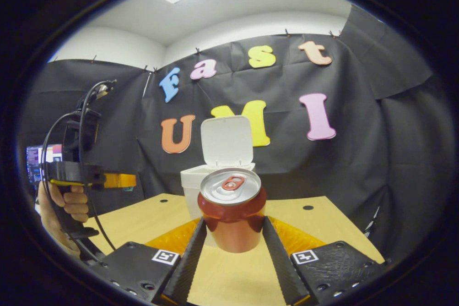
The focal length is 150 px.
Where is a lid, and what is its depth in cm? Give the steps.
Pixel: (227, 139)
Opposite edges: (202, 143), (252, 139)
Size in the image = sqrt((252 - 202)**2 + (143 - 139)**2) = 50 px
Real size ~ 19.2 cm
Depth = focal length * real size / size in the image = 150 * 19.2 / 50 = 57.6 cm
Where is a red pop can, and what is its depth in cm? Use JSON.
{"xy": [231, 196], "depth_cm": 10.5}
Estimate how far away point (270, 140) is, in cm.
81.3
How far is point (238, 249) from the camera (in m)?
0.120
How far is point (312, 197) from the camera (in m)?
0.747
